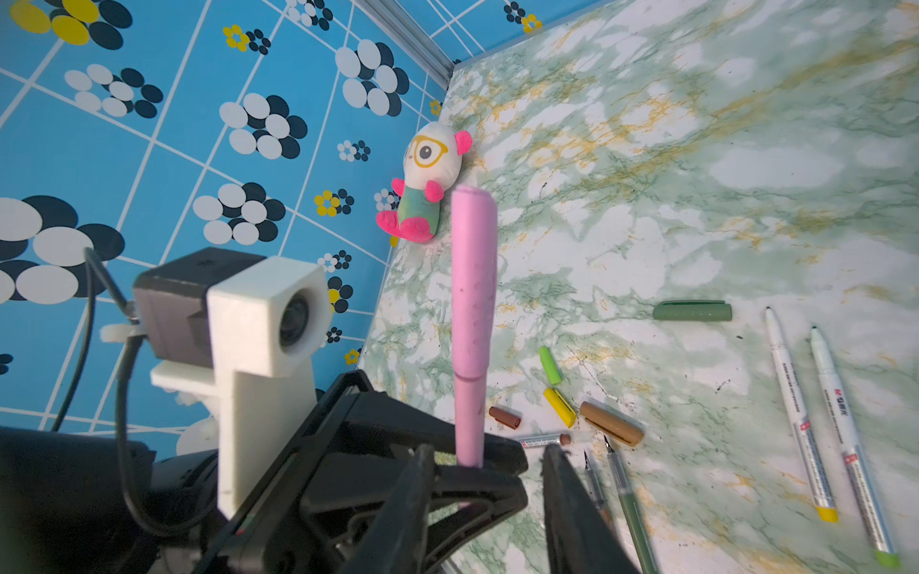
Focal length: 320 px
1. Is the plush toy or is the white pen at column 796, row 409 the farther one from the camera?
plush toy
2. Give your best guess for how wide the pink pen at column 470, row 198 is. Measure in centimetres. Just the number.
1.2
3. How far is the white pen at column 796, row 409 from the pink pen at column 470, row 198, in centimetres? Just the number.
27.4
